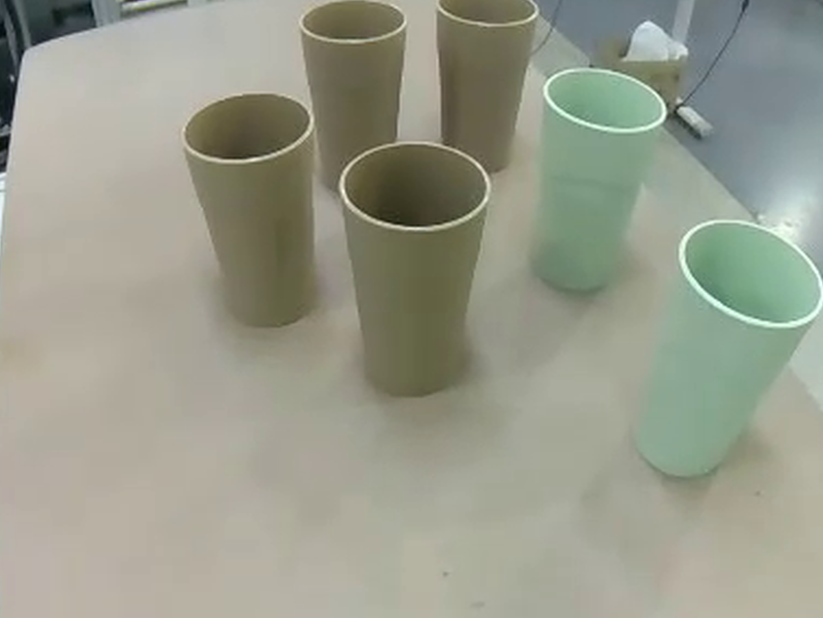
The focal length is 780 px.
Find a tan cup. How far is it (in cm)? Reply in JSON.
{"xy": [252, 184], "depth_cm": 46.8}
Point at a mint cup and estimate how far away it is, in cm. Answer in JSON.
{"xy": [741, 333], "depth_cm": 38.1}
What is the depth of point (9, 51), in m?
2.26
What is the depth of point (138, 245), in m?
0.65
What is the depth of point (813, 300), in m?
0.39
